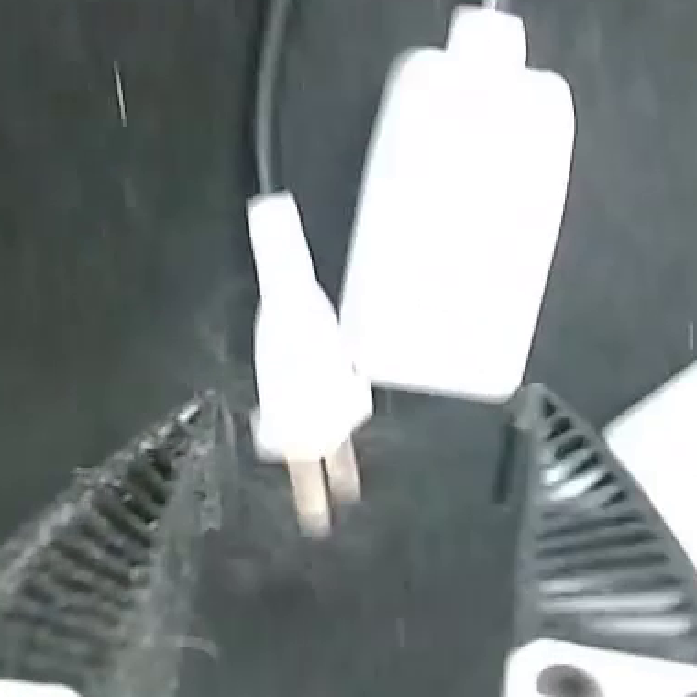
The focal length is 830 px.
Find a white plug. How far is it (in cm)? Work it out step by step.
Location: (461, 210)
Opposite edges: (364, 182), (560, 222)
Size in the image = √((560 - 364)² + (222 - 182)²) = 200 px
Physical size ≈ 3.3 cm
Depth = focal length · physical size / size in the image = 830 · 3.3 / 200 = 13.7 cm
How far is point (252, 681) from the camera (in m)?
0.180
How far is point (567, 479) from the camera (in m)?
0.104
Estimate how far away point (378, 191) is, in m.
0.135
